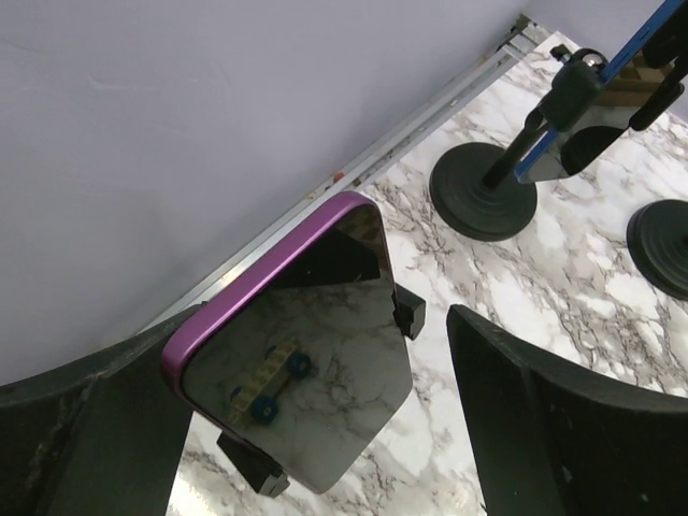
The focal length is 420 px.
- To push the phone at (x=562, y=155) off the farther of the photo's left and right edges, which side of it do I poke, right or left?
= right
- Going to the phone and then back again, does the gripper move leftward first, in the camera's view?
= no
